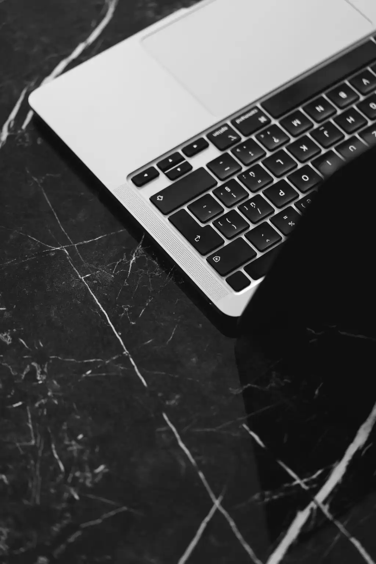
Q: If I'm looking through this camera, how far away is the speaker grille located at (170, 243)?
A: 0.608 m, roughly.
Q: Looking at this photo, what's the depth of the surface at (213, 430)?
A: It's about 0.580 m away.
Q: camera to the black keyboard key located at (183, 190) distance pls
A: Estimated at 0.620 m.
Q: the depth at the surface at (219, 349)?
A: Around 0.604 m.
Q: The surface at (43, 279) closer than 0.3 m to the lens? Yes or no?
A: no
